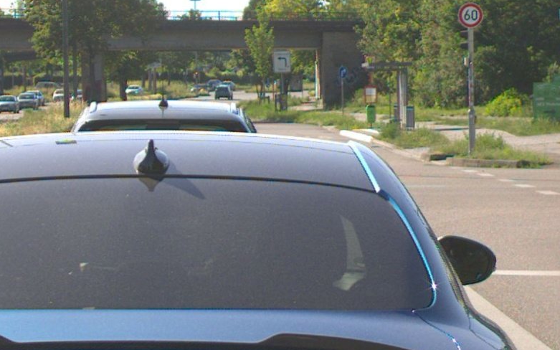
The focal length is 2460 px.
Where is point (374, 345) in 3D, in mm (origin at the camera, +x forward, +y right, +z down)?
(4980, 191, 343)

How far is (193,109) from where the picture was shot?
16161 millimetres

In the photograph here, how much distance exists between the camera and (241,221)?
5.27m

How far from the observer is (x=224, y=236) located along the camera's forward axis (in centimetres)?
509

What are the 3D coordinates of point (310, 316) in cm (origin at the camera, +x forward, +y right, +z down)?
(486, 6, 28)

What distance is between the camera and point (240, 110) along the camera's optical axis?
1650 centimetres

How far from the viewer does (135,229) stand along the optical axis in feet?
16.6

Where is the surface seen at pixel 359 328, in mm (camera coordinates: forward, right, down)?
(4902, 158, 303)

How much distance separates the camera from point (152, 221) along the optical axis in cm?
518

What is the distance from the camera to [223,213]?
522cm

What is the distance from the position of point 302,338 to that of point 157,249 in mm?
375

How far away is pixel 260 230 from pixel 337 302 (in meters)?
0.28

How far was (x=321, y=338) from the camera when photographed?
499 centimetres

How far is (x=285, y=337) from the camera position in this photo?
4.94 m
